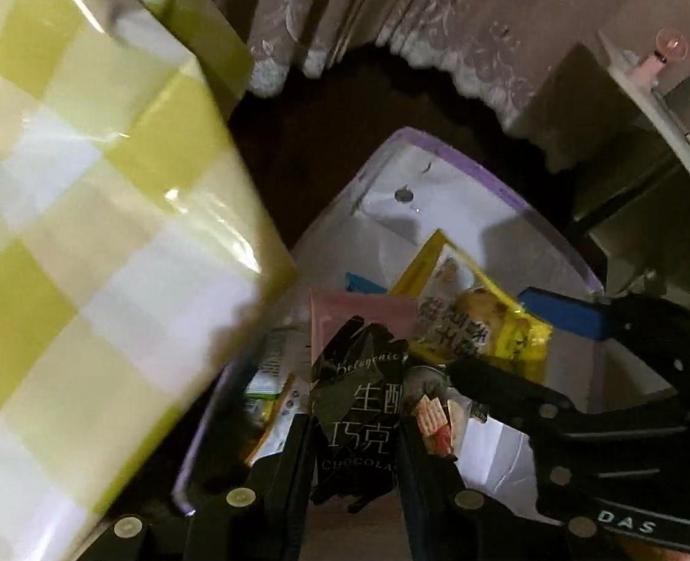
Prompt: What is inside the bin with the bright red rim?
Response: The bin's rim is purple, not red, and it holds several snack packets.

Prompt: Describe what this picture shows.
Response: A black gripper holds a dark packet over a pale bin of snack packets, beside a checked tablecloth and a lacy curtain.

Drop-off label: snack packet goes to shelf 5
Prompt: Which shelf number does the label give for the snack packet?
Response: The label gives shelf 5.

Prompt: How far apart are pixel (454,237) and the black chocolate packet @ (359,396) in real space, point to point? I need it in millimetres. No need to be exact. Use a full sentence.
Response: The black chocolate packet @ (359,396) lies at a distance from pixel (454,237) of about 285 mm.

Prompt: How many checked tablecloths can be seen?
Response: Just one

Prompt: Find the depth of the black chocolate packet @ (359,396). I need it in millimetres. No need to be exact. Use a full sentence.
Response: From the viewpoint of this photo, the black chocolate packet @ (359,396) is 113 mm away.

